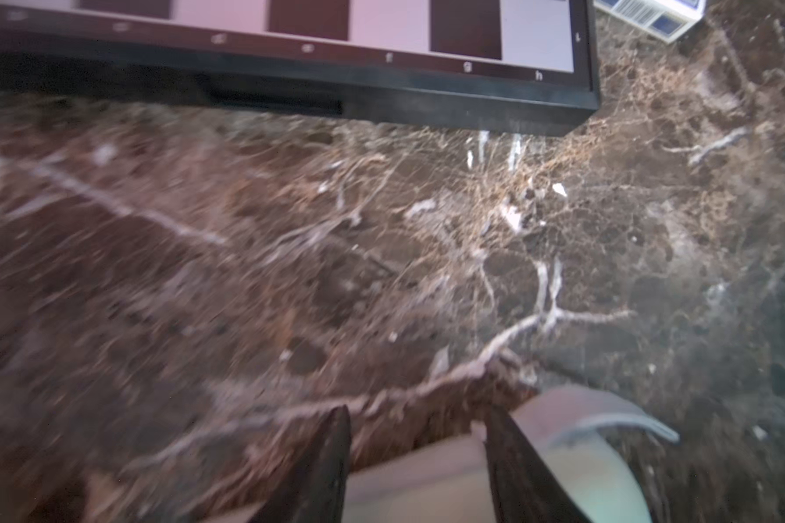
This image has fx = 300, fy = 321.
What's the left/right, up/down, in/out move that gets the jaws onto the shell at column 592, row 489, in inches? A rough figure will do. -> The end effector reaches the shell at column 592, row 489 with its fingertips after moving 3 in right, 1 in down and 0 in back.
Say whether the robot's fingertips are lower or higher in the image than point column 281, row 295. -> The robot's fingertips are lower in the image.
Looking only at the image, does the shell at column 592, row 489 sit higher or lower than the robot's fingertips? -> In the image, the shell at column 592, row 489 appears lower than the robot's fingertips.
